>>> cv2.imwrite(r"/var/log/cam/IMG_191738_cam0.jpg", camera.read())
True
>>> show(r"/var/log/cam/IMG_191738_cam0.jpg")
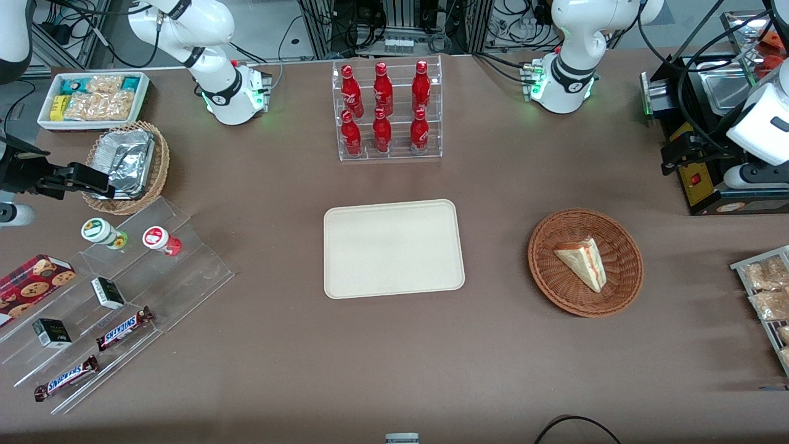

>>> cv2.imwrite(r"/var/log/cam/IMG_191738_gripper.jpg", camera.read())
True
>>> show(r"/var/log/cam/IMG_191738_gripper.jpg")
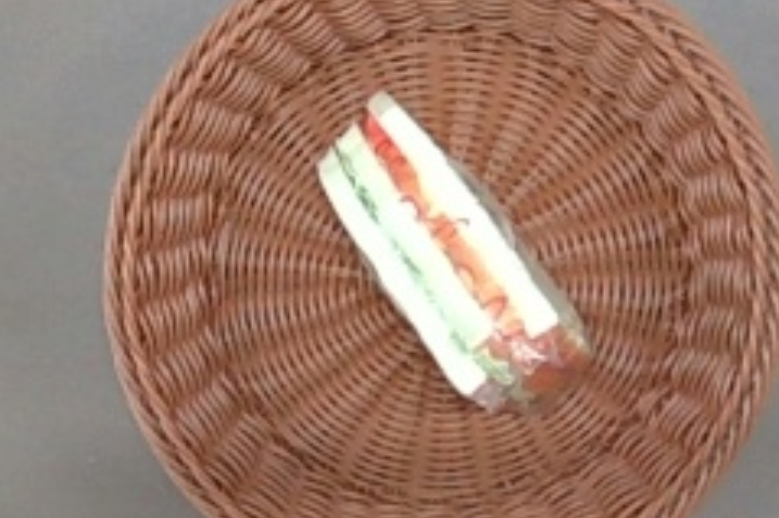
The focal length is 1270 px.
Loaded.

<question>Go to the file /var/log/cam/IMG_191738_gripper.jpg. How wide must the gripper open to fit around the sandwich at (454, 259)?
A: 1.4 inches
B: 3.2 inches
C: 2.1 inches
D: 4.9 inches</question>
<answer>C</answer>
